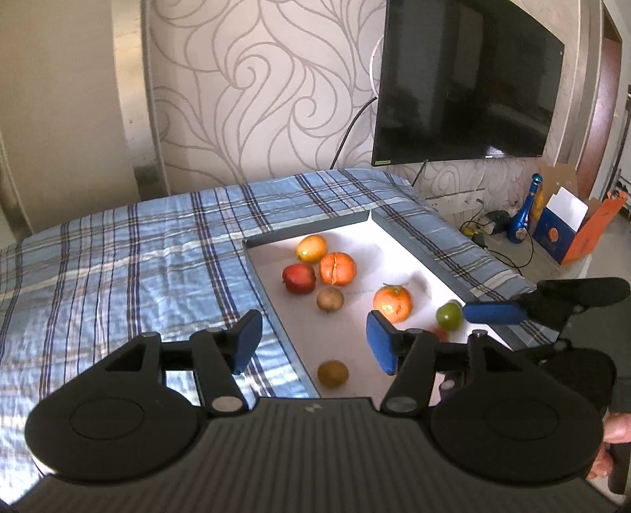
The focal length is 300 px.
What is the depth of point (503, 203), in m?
1.134
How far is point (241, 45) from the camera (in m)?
0.451
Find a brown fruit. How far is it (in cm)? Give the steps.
Location: (330, 299)
Edge pixels: (316, 300), (344, 300)
Apparent size = 344 - 316 = 28 px
Physical size: about 2.7 cm
Distance = focal length * physical size / apparent size = 300 * 2.7 / 28 = 28.9 cm
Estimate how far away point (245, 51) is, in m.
0.462
